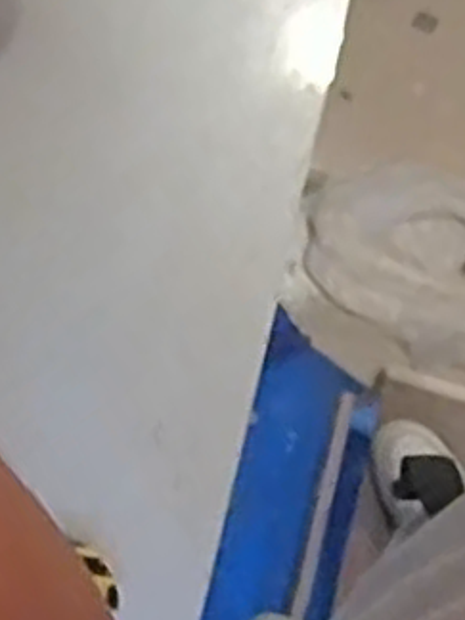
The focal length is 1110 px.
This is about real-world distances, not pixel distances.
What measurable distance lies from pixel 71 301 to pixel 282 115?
29.3 cm

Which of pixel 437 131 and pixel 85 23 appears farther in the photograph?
pixel 437 131

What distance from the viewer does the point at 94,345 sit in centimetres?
101.7

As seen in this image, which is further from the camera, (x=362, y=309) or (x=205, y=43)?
(x=362, y=309)

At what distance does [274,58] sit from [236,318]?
0.886 ft

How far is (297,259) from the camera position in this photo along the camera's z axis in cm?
201.7

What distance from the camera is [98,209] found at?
1056 mm

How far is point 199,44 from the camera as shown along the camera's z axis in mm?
1098

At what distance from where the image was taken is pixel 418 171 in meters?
2.041

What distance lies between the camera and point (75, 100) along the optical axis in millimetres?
1069

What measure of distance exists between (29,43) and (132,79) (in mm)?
108

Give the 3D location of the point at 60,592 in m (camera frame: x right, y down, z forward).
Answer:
(-0.059, 0.095, 0.393)

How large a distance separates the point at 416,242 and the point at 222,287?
1011 mm

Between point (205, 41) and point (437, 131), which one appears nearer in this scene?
point (205, 41)

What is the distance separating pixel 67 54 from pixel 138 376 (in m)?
0.322

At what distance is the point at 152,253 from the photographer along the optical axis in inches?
41.81

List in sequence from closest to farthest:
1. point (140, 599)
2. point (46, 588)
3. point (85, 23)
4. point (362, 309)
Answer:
point (46, 588) → point (140, 599) → point (85, 23) → point (362, 309)

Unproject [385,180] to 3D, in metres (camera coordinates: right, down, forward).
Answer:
(0.280, -0.237, 2.039)

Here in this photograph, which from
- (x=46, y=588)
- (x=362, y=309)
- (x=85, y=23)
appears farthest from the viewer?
(x=362, y=309)

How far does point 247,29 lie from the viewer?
1110 millimetres

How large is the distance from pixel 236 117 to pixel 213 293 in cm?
18.1

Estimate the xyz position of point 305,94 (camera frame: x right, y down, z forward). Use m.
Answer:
(0.075, -0.221, 1.129)

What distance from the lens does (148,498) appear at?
3.238ft
